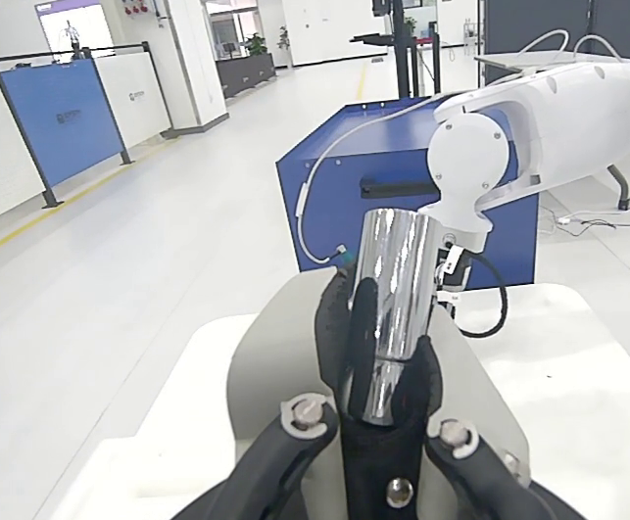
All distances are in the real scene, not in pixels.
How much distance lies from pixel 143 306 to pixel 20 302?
80.0cm

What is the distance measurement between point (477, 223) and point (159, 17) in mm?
5925

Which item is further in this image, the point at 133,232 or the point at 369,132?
the point at 133,232

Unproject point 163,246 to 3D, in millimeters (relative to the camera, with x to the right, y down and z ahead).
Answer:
(-907, -76, 2987)

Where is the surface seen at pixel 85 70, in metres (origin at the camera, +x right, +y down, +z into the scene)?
(-2.147, -1.780, 4.874)

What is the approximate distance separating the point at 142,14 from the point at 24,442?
5.156 m

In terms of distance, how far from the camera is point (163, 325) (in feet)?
6.886

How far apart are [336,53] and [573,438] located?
7382mm

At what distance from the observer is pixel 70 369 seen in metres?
1.920

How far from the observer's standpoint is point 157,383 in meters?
1.719

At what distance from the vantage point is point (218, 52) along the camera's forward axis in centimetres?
708.8

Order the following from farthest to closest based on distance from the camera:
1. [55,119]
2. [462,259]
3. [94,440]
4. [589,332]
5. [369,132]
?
[55,119]
[94,440]
[369,132]
[589,332]
[462,259]

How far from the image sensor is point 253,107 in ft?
22.230

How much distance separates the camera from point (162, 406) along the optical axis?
60.1 cm

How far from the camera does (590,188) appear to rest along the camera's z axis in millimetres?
2812

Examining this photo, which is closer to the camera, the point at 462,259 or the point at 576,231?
the point at 462,259

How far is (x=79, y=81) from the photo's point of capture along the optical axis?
4797 mm

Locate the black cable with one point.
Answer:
(391, 516)
